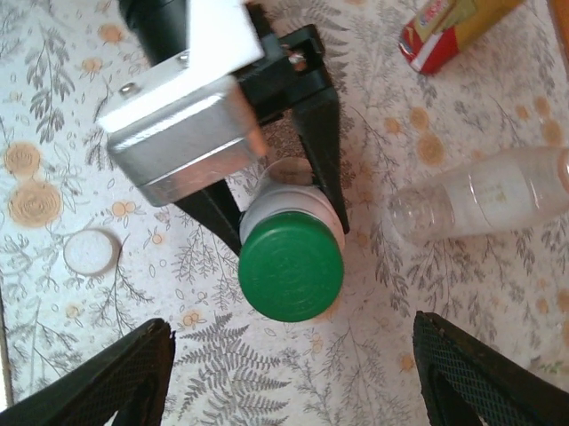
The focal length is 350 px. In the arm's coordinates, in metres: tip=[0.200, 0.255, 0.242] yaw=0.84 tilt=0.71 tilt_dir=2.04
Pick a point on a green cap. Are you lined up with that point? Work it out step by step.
Green cap: pixel (291, 265)
Spot straight below the gripper: (265, 319)
Offset right in the image ~ 0.007 m
Offset up in the image ~ 0.019 m
Image right, in the arm's axes = (cos(yaw), sin(yaw)) = (cos(0.84), sin(0.84)) = (0.667, 0.745)
Image up, in the arm's axes = (-sin(yaw), cos(yaw)) = (-0.745, 0.667)
Move = offset right * image right + offset up * image up = 0.007 * (0.667, 0.745) + 0.019 * (-0.745, 0.667) = (-0.009, 0.018) m
Goal = tip + move = (0.200, 0.255) + (-0.009, 0.018) = (0.191, 0.273) m
Length of the move = sqrt((-0.009)**2 + 0.018**2) = 0.02012 m
Lined up (within 0.02 m)? 0.02012 >= 0.02, so no
